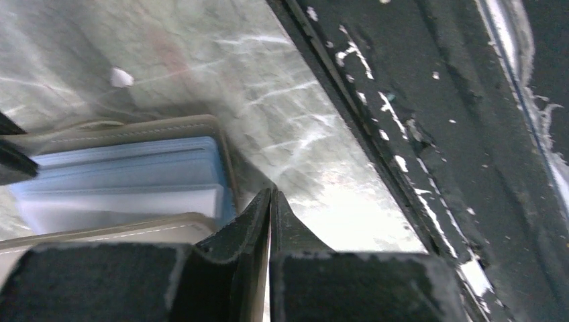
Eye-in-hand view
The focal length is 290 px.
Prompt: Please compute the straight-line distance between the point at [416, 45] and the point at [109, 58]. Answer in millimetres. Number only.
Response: 136

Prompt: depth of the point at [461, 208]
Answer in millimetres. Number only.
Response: 156

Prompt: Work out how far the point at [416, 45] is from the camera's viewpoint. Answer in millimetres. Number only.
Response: 126

